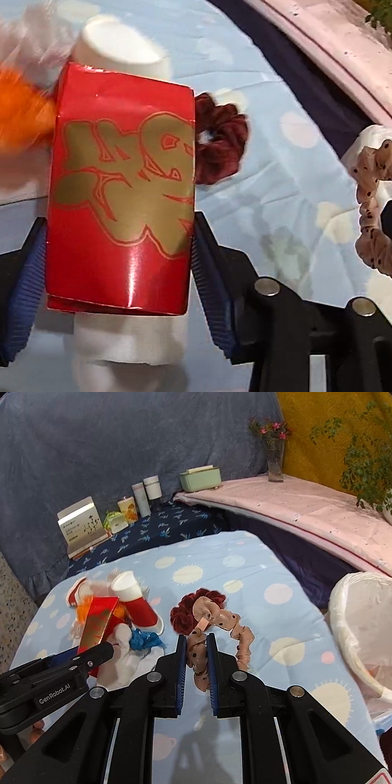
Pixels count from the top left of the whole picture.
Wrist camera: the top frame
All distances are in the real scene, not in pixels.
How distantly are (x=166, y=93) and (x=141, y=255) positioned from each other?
0.207ft

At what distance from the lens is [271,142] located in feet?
1.017

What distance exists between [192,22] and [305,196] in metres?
0.252

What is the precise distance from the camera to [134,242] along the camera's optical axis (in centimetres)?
10.8

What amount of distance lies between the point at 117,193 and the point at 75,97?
4.1 centimetres

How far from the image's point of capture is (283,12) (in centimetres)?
47.6

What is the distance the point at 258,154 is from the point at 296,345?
0.775 feet

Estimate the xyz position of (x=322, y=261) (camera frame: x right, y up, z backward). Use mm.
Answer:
(103, -55, -260)

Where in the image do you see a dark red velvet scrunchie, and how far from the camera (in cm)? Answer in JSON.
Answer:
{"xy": [219, 137], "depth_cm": 25.2}

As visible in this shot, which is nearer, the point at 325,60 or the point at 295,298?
the point at 295,298

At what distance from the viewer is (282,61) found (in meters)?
0.631

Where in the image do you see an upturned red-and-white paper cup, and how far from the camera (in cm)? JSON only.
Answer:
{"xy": [119, 47], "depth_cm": 15.4}

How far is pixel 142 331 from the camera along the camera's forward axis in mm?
155

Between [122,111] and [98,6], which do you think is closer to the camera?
[122,111]

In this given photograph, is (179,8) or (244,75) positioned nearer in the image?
(244,75)

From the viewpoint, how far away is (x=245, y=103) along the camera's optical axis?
0.328 meters

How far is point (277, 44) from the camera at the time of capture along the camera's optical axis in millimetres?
602

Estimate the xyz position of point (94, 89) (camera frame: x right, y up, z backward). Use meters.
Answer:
(-0.038, 0.040, -0.121)

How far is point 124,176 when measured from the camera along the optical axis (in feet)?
0.371
